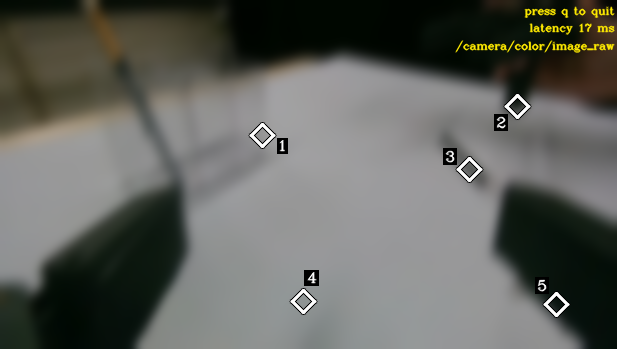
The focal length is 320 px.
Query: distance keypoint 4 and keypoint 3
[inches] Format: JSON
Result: {"estimate_in": 9}
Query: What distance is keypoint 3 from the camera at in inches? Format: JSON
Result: {"estimate_in": 12}
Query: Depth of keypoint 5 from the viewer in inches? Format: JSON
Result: {"estimate_in": 3}
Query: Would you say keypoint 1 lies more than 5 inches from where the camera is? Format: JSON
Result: {"estimate": true}
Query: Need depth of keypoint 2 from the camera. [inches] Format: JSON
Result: {"estimate_in": 14}
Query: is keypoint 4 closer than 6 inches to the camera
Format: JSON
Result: {"estimate": false}
